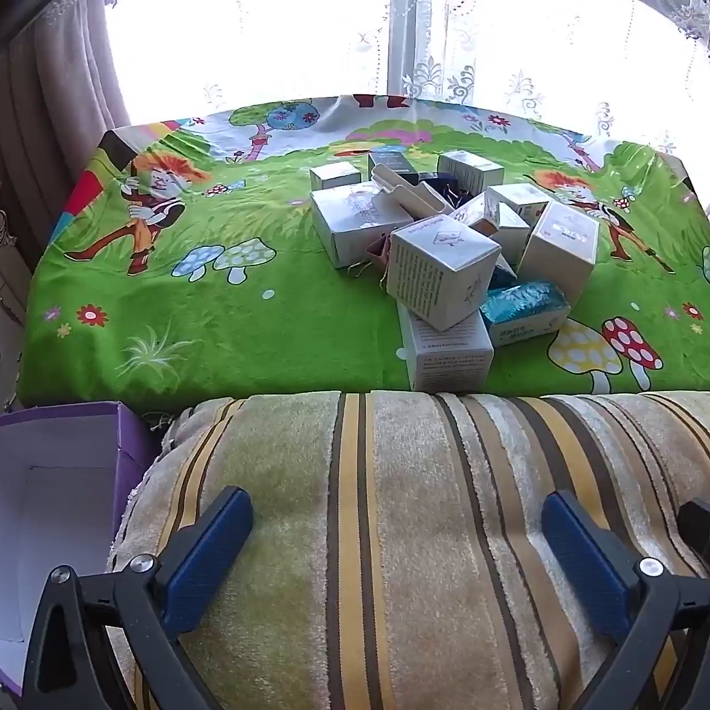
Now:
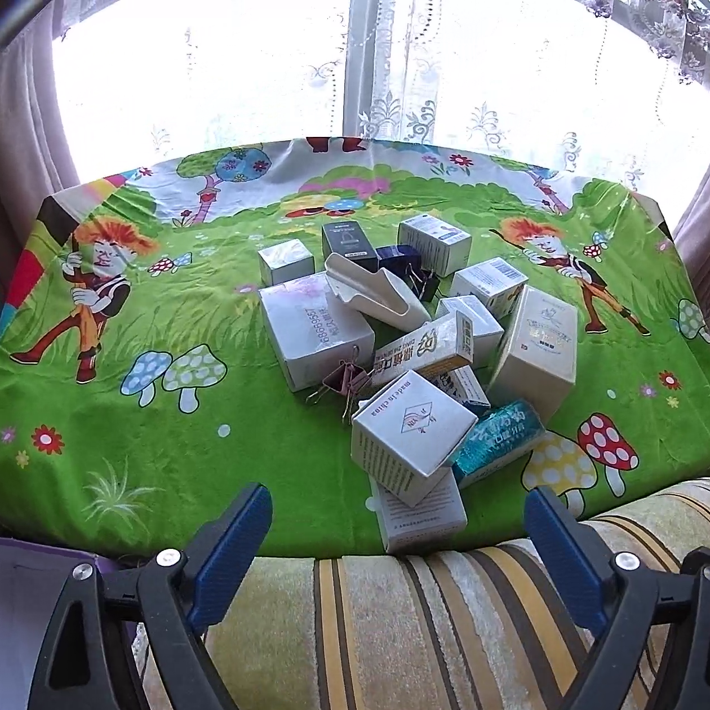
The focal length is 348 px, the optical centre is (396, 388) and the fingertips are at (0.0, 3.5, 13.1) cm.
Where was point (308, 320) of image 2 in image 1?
[354, 208]
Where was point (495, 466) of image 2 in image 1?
[520, 327]
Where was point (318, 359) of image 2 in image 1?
[362, 236]
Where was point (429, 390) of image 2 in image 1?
[459, 225]
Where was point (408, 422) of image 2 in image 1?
[439, 239]
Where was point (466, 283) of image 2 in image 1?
[497, 194]
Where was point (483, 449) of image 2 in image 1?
[509, 306]
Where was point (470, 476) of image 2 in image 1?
[497, 328]
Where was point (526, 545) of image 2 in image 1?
[552, 396]
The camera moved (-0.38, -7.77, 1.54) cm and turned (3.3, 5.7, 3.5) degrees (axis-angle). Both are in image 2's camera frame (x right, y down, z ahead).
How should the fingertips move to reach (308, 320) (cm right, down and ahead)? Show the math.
In image 1: (354, 208)
Lens distortion: too large to triangulate
Depth ≈ 23.8 cm
Right of the camera ≈ -6.2 cm
Down from the camera ≈ -4.8 cm
From the fingertips = (right, down, depth) − fingertips = (-6.2, -4.8, 23.8) − (0.0, 3.5, 13.1) = (-6.2, -8.3, 10.7) cm
Is that point where the fingertips would close? no
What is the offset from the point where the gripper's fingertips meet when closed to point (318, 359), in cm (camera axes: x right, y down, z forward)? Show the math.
In image 1: (362, 236)
Lens distortion: too large to triangulate
Depth ≈ 22.7 cm
Right of the camera ≈ -5.2 cm
Down from the camera ≈ -2.0 cm
From the fingertips = (right, down, depth) − fingertips = (-5.2, -2.0, 22.7) − (0.0, 3.5, 13.1) = (-5.2, -5.5, 9.6) cm
Is that point where the fingertips would close? no
